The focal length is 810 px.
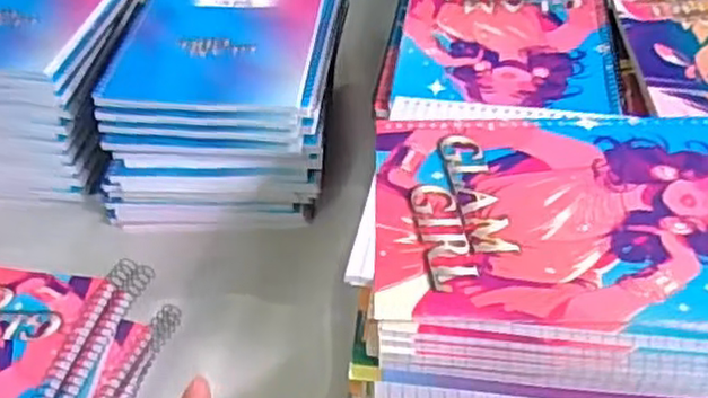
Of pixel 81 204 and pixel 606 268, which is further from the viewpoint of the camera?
pixel 81 204

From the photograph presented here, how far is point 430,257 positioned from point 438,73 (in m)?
0.225

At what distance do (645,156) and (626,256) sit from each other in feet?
0.254

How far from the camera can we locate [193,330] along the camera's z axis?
1.802 ft

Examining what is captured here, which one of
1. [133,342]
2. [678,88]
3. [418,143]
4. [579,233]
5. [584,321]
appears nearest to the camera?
[584,321]

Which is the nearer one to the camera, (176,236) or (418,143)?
(418,143)

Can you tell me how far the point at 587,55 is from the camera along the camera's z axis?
58.4cm

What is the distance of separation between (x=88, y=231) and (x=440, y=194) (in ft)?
1.088

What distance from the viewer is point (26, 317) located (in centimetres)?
47.6

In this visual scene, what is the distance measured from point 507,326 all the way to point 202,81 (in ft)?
1.032

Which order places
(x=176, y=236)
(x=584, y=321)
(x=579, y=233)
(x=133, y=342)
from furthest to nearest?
(x=176, y=236), (x=133, y=342), (x=579, y=233), (x=584, y=321)

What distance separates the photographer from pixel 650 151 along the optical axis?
437 millimetres

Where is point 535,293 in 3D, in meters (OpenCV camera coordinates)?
(0.079, 0.041, 0.364)

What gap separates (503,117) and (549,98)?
4.03 inches

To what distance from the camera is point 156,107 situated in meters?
0.565

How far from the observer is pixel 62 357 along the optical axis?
44.9 cm

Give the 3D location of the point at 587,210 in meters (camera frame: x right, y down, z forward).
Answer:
(0.113, 0.005, 0.405)

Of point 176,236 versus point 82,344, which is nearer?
point 82,344

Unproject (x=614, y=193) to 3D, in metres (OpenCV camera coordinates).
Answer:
(0.129, -0.003, 0.414)

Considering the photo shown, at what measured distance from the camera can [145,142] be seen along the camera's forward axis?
1.925 feet

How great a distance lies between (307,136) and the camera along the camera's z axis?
590mm

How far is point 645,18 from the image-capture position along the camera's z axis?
2.049 feet

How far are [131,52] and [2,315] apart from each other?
231 millimetres
